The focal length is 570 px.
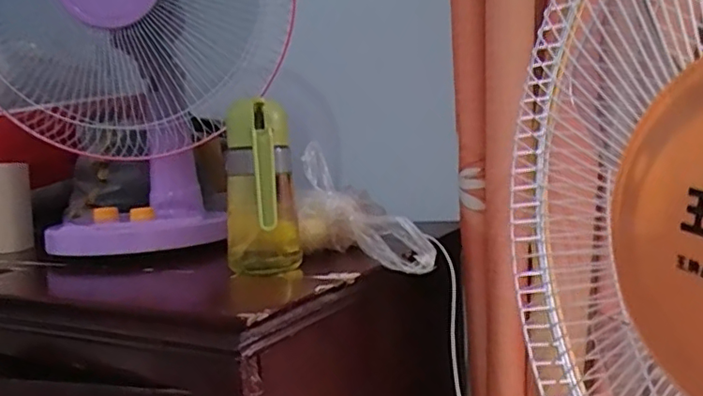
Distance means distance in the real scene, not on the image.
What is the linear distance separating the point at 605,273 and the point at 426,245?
1.149 ft

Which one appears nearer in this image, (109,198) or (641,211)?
(641,211)

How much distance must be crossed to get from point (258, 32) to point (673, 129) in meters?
0.57

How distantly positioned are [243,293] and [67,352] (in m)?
0.17

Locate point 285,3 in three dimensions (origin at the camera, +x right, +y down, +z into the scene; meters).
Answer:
(-0.087, -0.255, 0.753)

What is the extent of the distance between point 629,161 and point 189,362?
0.35 metres

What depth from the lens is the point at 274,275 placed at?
0.58 m

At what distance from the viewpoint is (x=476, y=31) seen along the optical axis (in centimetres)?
72.5

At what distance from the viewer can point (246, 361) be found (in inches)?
16.99

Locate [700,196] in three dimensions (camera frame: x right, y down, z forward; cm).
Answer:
(12.4, 0.0, 20.4)

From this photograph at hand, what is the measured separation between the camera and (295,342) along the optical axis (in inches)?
23.23

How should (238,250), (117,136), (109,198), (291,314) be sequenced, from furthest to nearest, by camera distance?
(109,198), (117,136), (238,250), (291,314)

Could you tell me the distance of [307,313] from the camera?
0.50 metres

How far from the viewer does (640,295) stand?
232 mm

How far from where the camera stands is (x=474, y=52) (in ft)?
2.37

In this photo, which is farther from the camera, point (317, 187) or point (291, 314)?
point (317, 187)

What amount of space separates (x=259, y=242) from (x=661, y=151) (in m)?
0.43

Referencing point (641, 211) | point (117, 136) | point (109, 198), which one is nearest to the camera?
point (641, 211)

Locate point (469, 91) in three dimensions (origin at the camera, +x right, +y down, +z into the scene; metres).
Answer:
(0.149, -0.135, 0.730)

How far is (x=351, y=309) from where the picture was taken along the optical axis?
65.2 cm

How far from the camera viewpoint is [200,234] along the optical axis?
72.2 cm

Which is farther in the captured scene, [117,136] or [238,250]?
[117,136]

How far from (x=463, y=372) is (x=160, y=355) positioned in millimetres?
407
